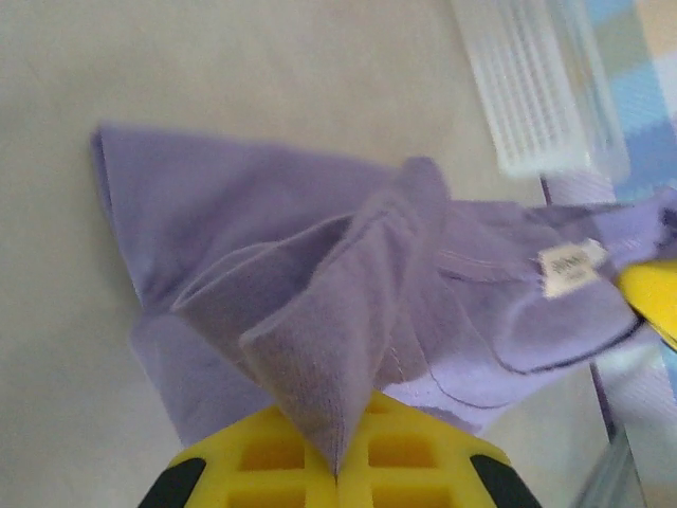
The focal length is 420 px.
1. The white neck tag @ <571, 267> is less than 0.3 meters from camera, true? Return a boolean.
True
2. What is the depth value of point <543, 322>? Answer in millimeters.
About 154 millimeters.
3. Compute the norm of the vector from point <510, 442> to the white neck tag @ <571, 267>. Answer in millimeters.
Somewhere around 304 millimeters.
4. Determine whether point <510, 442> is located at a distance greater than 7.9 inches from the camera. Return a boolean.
True
